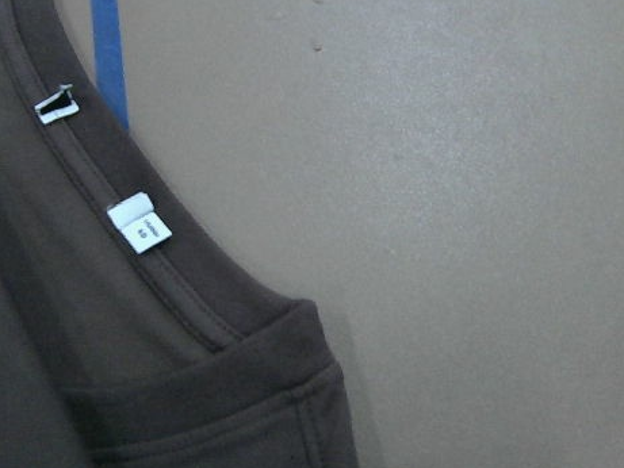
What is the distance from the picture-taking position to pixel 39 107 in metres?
0.212

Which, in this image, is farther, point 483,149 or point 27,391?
point 483,149

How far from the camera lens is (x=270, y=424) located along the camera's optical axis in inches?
6.90

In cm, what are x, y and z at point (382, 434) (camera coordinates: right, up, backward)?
(1.9, -5.4, -17.4)

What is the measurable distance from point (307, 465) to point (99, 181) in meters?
0.110

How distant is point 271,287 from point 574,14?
14.4 centimetres

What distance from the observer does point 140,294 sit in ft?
0.621

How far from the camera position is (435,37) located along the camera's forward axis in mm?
220

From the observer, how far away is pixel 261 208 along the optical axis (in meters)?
0.198

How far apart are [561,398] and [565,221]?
53 millimetres

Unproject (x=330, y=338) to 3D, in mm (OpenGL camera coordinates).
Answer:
(5, -30, -184)

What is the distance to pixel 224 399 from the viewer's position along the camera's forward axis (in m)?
0.177

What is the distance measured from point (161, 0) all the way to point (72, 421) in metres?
0.151

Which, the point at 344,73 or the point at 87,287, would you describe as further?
the point at 344,73

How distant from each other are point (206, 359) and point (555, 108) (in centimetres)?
13.8

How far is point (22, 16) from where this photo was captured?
228 millimetres

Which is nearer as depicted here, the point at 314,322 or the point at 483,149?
the point at 314,322

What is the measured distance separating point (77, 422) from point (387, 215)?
0.358 feet

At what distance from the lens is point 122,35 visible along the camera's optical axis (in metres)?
0.224

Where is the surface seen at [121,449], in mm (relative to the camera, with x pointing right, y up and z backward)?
(-53, -60, -174)

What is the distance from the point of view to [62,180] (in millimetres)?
203
